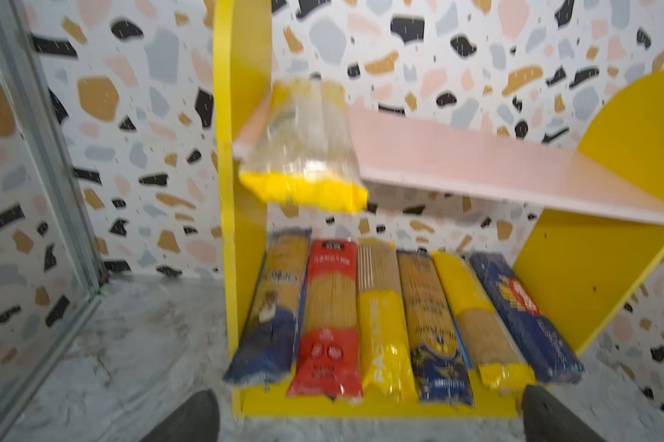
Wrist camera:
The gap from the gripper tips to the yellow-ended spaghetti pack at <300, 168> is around 135 millimetres.
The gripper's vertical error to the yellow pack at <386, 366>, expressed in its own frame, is 225 millimetres down.
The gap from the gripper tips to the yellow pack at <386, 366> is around 312 millimetres.
